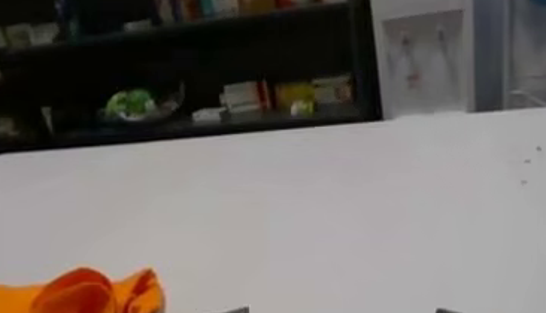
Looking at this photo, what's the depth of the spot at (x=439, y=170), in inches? ~18.9 inches
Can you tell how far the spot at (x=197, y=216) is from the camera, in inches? ~19.8 inches
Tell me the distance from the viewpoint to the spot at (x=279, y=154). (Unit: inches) ~24.2 inches
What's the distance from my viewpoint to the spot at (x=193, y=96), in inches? ~88.2 inches
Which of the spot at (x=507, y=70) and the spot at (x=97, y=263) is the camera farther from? The spot at (x=507, y=70)
